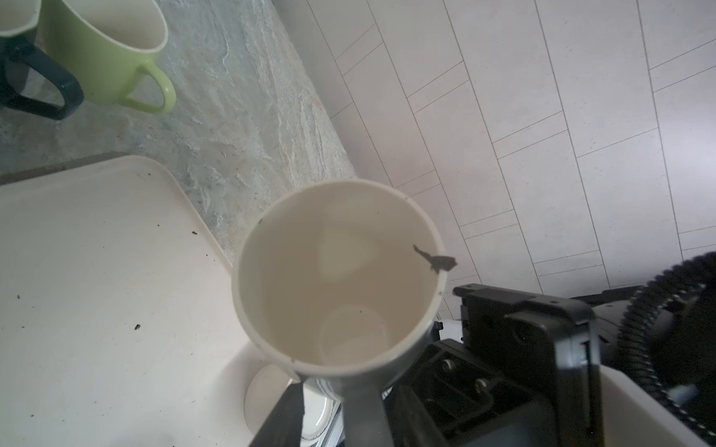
Operator: Of the point at (250, 355) and the point at (463, 104), which has the smaller depth?
Robot: point at (250, 355)
Operator: Depth to the point at (339, 99), please. Measure in m. A rough figure will do. Leave out the unit.
Robot: 0.72
Operator: Farther one, the point at (105, 367) or the point at (472, 348)?
Robot: point at (105, 367)
Operator: is the camera less than 0.2 m away from the point at (601, 390)
(Y/N)
Robot: Y
